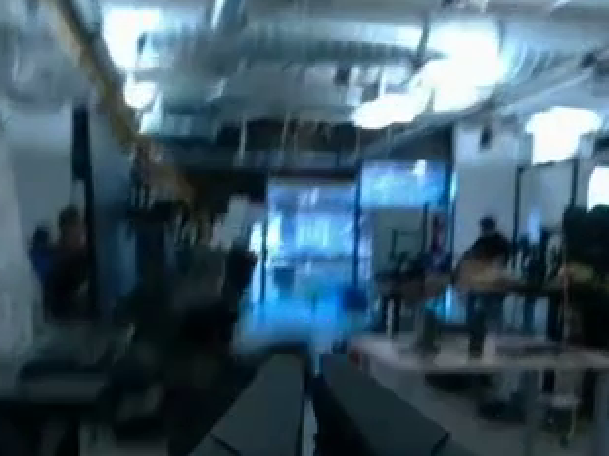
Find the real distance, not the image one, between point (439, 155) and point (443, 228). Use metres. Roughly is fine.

Just about 0.65 metres.

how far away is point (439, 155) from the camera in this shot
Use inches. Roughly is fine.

I'd say 234 inches.

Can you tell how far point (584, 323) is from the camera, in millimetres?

That's 4244 millimetres.

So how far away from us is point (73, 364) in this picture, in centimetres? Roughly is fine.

About 125 centimetres.

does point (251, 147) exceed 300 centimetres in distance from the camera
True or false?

True.

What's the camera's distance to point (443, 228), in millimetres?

Around 5943 millimetres.

